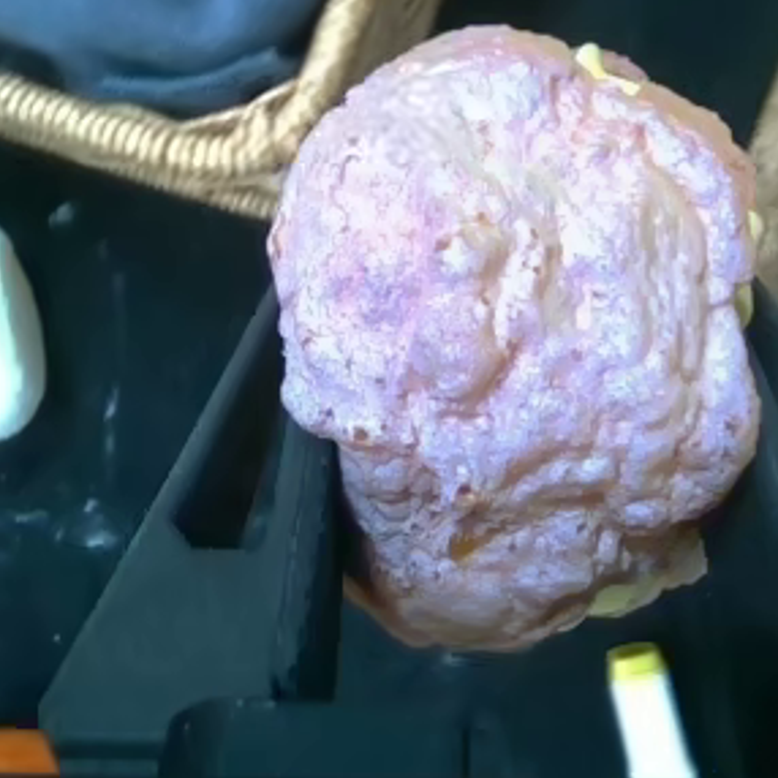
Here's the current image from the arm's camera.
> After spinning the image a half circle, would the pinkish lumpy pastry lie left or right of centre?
left
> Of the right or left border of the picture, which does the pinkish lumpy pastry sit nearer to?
right
